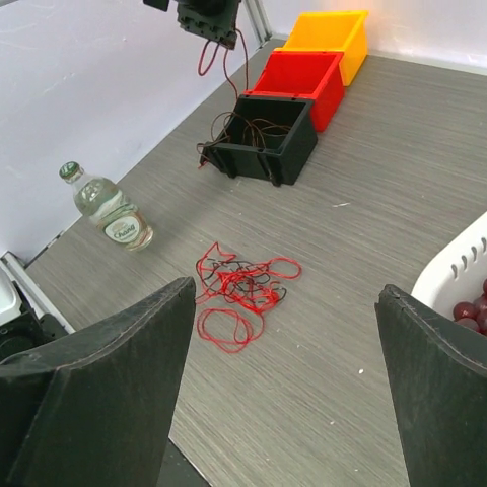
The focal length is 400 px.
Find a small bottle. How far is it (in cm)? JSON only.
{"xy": [101, 202], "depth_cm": 55.6}
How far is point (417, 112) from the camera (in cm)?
63.4
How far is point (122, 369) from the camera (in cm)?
8.8
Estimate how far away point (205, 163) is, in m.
0.711
